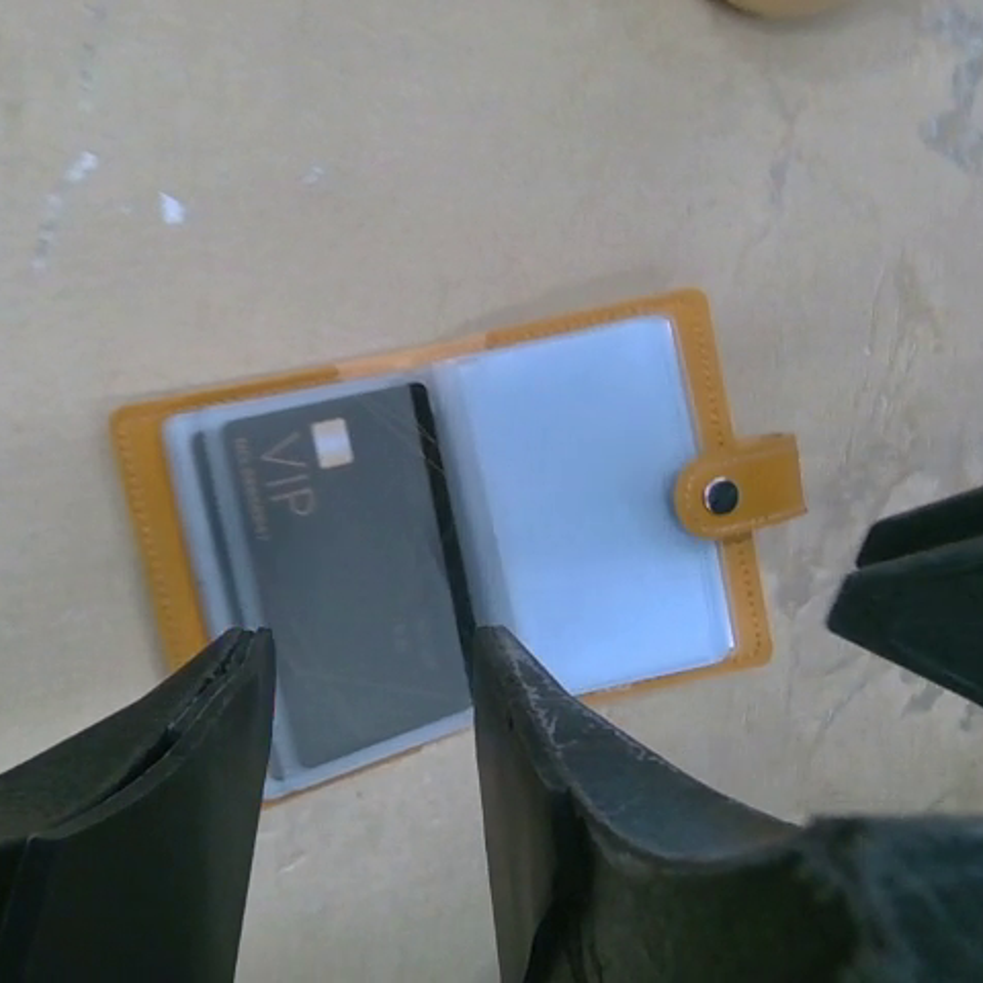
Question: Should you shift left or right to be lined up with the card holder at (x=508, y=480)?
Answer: right

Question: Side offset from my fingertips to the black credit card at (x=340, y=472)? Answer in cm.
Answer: 1.0 to the left

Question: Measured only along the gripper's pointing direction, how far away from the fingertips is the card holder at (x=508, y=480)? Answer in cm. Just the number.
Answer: 7.6

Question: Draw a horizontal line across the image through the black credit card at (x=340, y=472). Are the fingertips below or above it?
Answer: below

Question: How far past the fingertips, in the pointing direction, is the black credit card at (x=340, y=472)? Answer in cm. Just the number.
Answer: 6.7

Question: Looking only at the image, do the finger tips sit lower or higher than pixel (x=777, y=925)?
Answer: higher

